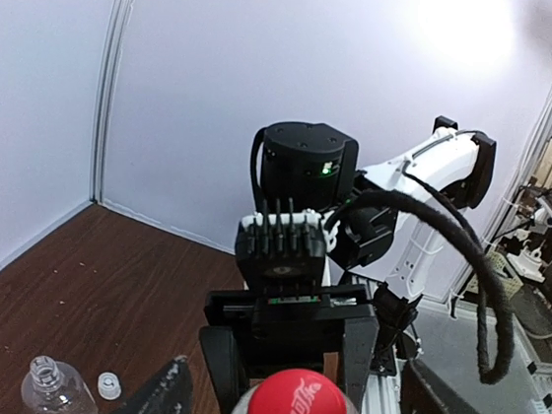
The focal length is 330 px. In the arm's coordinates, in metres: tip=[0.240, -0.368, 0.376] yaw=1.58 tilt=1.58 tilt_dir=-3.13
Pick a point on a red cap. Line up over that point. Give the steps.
Red cap: at (296, 400)
Where the gripper would land: (296, 378)
Offset right in the image: about -0.001 m
Offset up in the image: about -0.011 m
Image right, in the arm's axes = (cos(yaw), sin(yaw)) = (cos(1.58), sin(1.58)) = (-0.009, 1.000)
Image up, in the arm's axes = (-sin(yaw), cos(yaw)) = (-1.000, -0.009)
Move = offset right * image right + offset up * image up = -0.001 * (-0.009, 1.000) + (-0.011) * (-1.000, -0.009) = (0.011, -0.001) m
Goal = tip + move = (0.240, -0.368) + (0.011, -0.001) = (0.251, -0.369) m
Length of the move = sqrt(0.011^2 + (-0.001)^2) = 0.011 m
Lined up before the move (within 0.02 m)? 0.011 < 0.02, so yes
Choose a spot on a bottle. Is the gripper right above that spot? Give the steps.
Bottle: at (59, 403)
Where the gripper would land: (296, 378)
Offset right in the image: about -0.167 m
Offset up in the image: about 0.062 m, after correcting for the viewing angle (in raw pixels, the point is below the landing spot)
Image right, in the arm's axes = (cos(yaw), sin(yaw)) = (cos(1.58), sin(1.58)) = (-0.009, 1.000)
Image up, in the arm's axes = (-sin(yaw), cos(yaw)) = (-1.000, -0.009)
Move = offset right * image right + offset up * image up = -0.167 * (-0.009, 1.000) + 0.062 * (-1.000, -0.009) = (-0.060, -0.168) m
Goal = tip + move = (0.240, -0.368) + (-0.060, -0.168) = (0.180, -0.536) m
Length of the move = sqrt((-0.060)^2 + (-0.168)^2) = 0.178 m
Lined up (within 0.02 m)? 0.178 >= 0.02, so no
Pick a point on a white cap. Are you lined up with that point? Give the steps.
White cap: at (109, 388)
Where the gripper would land: (296, 378)
Offset right in the image: about -0.166 m
Offset up in the image: about 0.162 m, after correcting for the viewing angle (in raw pixels, the point is below the landing spot)
Image right, in the arm's axes = (cos(yaw), sin(yaw)) = (cos(1.58), sin(1.58)) = (-0.009, 1.000)
Image up, in the arm's axes = (-sin(yaw), cos(yaw)) = (-1.000, -0.009)
Move = offset right * image right + offset up * image up = -0.166 * (-0.009, 1.000) + 0.162 * (-1.000, -0.009) = (-0.161, -0.167) m
Goal = tip + move = (0.240, -0.368) + (-0.161, -0.167) = (0.079, -0.535) m
Length of the move = sqrt((-0.161)^2 + (-0.167)^2) = 0.232 m
Lined up (within 0.02 m)? 0.232 >= 0.02, so no
